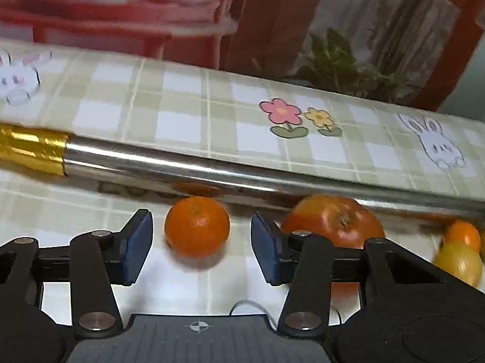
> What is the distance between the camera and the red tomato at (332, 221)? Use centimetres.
17.2
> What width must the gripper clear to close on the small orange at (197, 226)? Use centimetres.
3.7
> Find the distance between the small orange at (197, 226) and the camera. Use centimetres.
18.5
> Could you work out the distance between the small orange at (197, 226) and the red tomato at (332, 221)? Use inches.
2.9
